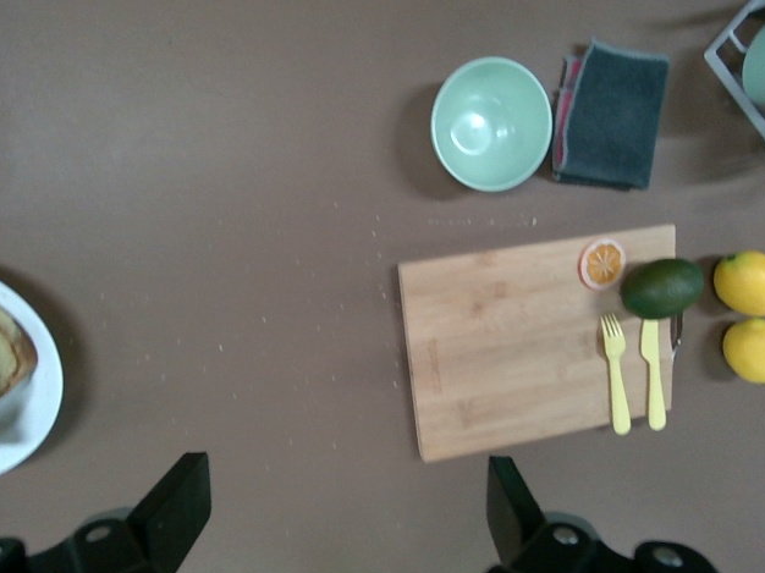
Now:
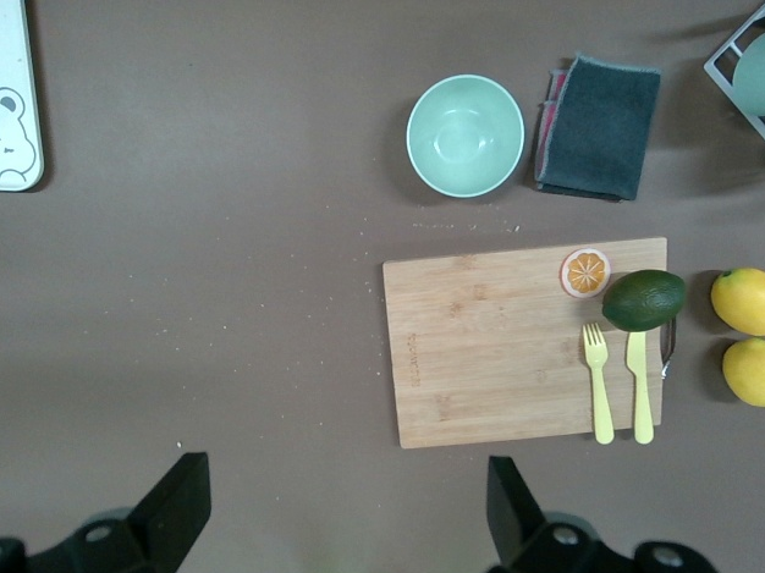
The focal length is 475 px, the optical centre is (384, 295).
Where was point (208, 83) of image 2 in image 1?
[192, 64]
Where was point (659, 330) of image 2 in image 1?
[671, 317]
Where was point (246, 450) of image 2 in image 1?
[249, 483]
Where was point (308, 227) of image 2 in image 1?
[314, 229]
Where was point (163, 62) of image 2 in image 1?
[134, 38]
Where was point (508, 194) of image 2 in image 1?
[525, 186]
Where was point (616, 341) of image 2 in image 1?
[631, 330]
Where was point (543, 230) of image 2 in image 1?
[559, 222]
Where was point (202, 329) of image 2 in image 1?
[193, 351]
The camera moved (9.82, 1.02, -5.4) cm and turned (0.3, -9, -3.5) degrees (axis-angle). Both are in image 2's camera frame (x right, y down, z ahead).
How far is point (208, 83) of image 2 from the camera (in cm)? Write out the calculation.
In image 1: (192, 64)
Lens distortion: small
Corrected for the turn = (192, 64) rotated by (-0.3, 9, 3.5) degrees = (288, 69)
Parallax in x = 288 − 208 = 80 px
Pixels from centre = 288 − 384 = -96 px
Depth = (focal length × move right − pixels from centre × move ahead) ÷ parallax = (475 × 9.82 − (-96) × (-5.4)) ÷ 80 = (4664.5 − 518.4) ÷ 80 = 4146.1 ÷ 80 = 51.8 cm
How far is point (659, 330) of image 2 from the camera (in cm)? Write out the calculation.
In image 1: (671, 317)
Lens distortion: small
Corrected for the turn = (671, 317) rotated by (-0.3, 9, 3.5) degrees = (782, 344)
Parallax in x = 782 − 659 = 123 px
Pixels from centre = 782 − 384 = 398 px
Depth = (focal length × move right − pixels from centre × move ahead) ÷ parallax = (475 × 9.82 − 398 × (-5.4)) ÷ 123 = (4664.5 − (-2149.2)) ÷ 123 = 6813.7 ÷ 123 = 55.4 cm
